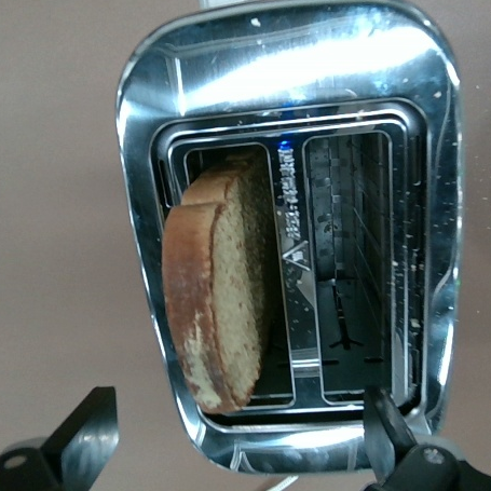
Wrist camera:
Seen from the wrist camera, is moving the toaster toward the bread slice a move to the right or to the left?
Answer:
Left.
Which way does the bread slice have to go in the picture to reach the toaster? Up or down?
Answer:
Up.
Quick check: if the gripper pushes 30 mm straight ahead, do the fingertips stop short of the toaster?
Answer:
No.
